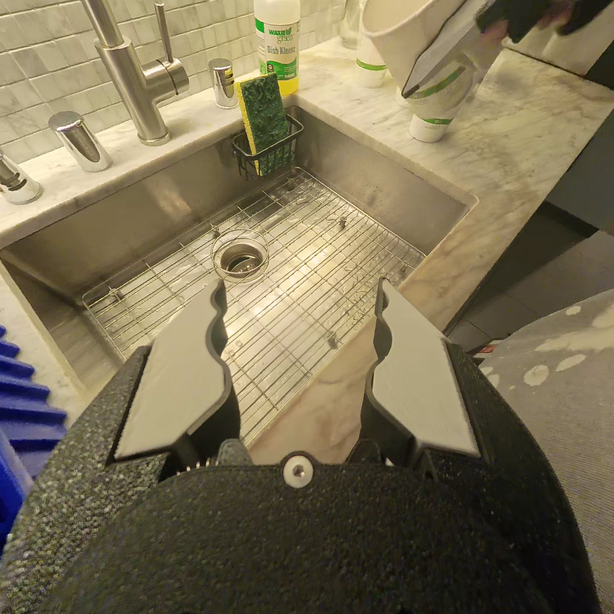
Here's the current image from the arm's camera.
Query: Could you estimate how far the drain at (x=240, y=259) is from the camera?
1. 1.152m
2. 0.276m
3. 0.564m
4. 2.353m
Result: 3
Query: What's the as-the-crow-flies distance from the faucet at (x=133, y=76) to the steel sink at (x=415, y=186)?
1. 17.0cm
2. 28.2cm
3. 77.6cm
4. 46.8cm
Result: 4
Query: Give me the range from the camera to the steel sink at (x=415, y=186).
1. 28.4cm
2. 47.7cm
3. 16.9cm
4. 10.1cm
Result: 2
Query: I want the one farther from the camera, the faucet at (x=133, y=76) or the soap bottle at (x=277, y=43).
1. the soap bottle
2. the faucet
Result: 1
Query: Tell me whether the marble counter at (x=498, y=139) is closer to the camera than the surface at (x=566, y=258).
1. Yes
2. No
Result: 1
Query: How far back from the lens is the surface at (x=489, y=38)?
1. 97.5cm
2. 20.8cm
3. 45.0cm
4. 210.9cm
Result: 2
